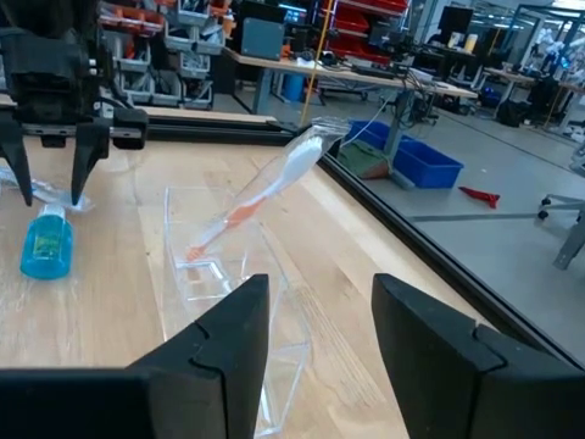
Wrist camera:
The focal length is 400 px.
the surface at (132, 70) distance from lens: 6.5 feet.
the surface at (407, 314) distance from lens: 0.3 feet.
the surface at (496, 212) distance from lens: 9.7 feet.
